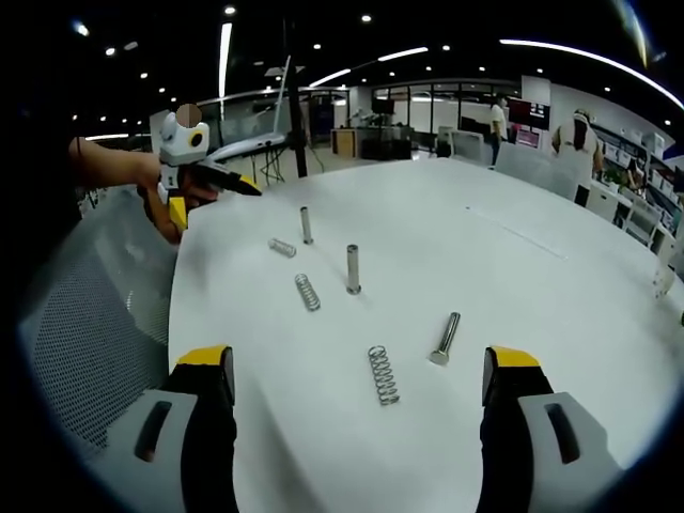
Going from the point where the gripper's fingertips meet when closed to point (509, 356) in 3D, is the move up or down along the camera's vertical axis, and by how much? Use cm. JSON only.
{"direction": "up", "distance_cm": 2.1}

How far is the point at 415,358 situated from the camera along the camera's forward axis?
0.18 meters

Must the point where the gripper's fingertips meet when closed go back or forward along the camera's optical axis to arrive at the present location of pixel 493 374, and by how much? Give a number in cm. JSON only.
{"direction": "back", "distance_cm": 6.5}

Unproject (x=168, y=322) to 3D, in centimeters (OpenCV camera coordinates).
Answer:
(-25.2, 9.7, 22.6)

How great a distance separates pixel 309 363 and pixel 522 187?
3.141 ft

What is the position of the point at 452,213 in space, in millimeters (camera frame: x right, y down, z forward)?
(219, -84, 449)

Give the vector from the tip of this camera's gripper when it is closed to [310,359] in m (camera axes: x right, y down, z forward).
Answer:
(-0.040, 0.034, 0.058)

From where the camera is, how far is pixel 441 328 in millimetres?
206

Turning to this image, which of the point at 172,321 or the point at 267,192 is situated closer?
the point at 172,321

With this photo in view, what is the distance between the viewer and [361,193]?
56.4 centimetres

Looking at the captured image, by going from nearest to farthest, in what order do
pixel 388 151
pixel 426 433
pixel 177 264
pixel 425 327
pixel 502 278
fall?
pixel 426 433 < pixel 425 327 < pixel 502 278 < pixel 177 264 < pixel 388 151

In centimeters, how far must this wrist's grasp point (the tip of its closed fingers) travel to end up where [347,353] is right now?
7.1

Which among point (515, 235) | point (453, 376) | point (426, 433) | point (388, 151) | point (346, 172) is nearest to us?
point (426, 433)

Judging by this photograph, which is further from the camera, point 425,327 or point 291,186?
point 291,186

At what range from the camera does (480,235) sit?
1.195 ft

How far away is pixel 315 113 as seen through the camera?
5.13 metres

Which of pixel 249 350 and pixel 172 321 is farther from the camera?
pixel 172 321

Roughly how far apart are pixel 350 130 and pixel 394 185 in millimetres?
4820

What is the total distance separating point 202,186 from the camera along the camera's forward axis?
1.009 feet

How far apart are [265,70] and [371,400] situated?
6147 millimetres

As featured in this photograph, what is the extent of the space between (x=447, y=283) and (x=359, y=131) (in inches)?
202.52

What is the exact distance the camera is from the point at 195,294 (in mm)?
255

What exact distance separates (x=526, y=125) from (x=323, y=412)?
391.5 centimetres

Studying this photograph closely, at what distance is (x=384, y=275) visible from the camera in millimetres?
283

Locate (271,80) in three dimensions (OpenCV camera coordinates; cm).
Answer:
(-198.5, -430.5, 422.6)

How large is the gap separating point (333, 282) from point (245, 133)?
19.060ft

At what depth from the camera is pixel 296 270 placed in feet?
0.98
